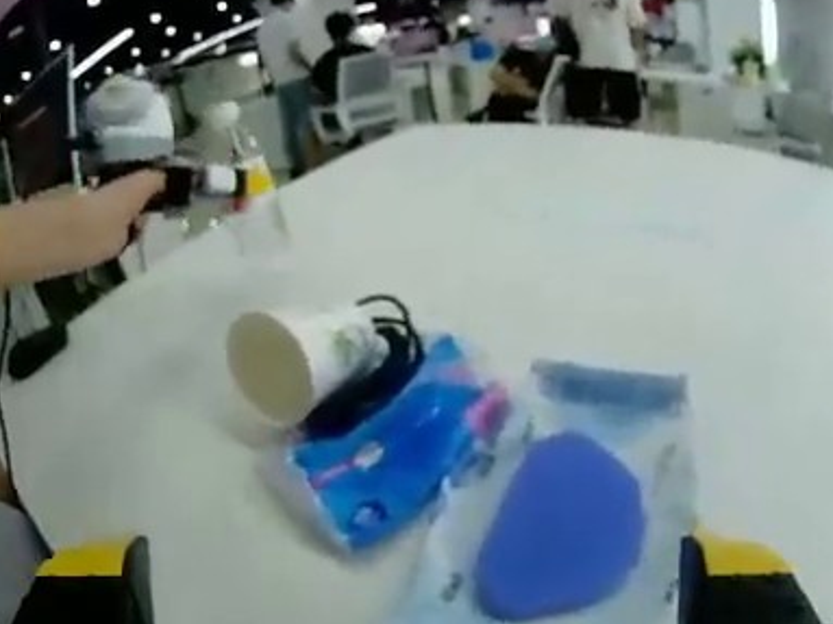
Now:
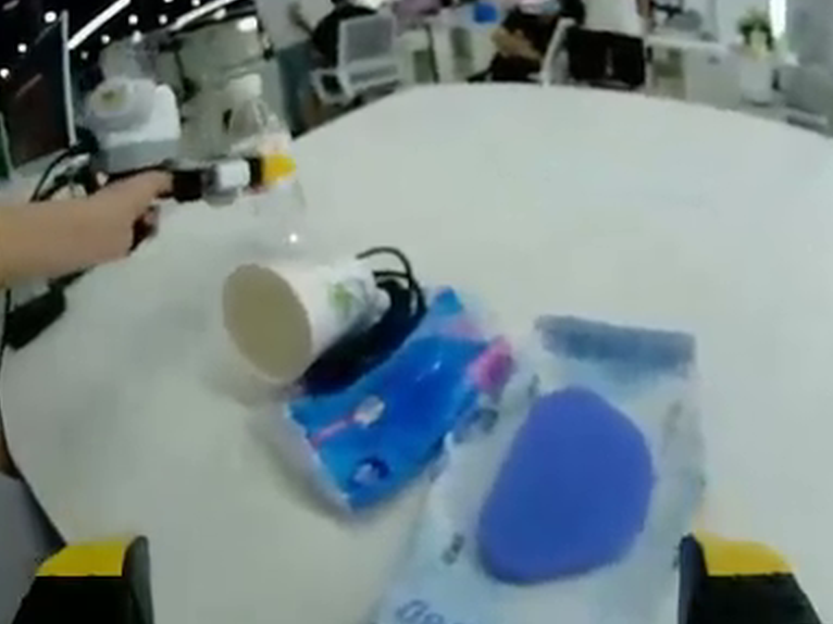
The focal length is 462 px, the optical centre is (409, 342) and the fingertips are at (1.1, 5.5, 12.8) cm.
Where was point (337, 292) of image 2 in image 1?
[338, 339]
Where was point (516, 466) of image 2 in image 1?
[512, 508]
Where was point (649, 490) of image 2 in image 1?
[641, 529]
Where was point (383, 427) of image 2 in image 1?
[383, 470]
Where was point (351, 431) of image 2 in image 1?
[351, 474]
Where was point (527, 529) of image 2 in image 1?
[523, 568]
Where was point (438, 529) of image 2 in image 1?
[436, 569]
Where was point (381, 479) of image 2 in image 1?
[381, 521]
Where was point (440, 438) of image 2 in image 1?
[438, 481]
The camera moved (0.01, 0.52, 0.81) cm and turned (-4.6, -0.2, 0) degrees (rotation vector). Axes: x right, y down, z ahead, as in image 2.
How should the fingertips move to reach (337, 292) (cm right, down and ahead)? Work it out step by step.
Same point in image 1: (338, 339)
Lens distortion: small
With the camera's turn undone = (338, 339) rotated by (4.6, 0.2, 0) degrees = (339, 302)
Parallax in y = 302 - 292 = 10 px
Pixels from centre = 302 - 342 = -40 px
Depth = (focal length × move down - pixels from centre × move ahead) / parallax = (462 × 0.52 - (-40) × 0.81) / 10 = (240.24 - (-32.4)) / 10 = 272.64 / 10 = 27.3 cm
Right of the camera = (x - centre x) × depth / focal length = (337 - 409) × 27.3 / 462 = -4.3 cm
Down from the camera = (y - centre y) × depth / focal length = (292 - 342) × 27.3 / 462 = -3.0 cm
From the fingertips = (right, down, depth) - fingertips = (-4.3, -3.0, 27.3) - (1.1, 5.5, 12.8) = (-5.4, -8.5, 14.5) cm
Between the fingers? no
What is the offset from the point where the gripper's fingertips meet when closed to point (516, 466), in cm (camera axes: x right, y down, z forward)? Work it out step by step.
Same point in image 1: (512, 508)
Lens distortion: small
With the camera's turn undone = (512, 508) rotated by (4.6, 0.2, 0) degrees = (511, 467)
Parallax in x = 511 - 516 = -5 px, too small to triangulate
Depth by eye ≈ 21.3 cm
Right of the camera ≈ 5.2 cm
Down from the camera ≈ 6.0 cm
From the fingertips = (right, down, depth) - fingertips = (5.2, 6.0, 21.3) - (1.1, 5.5, 12.8) = (4.1, 0.5, 8.5) cm
Between the fingers? no
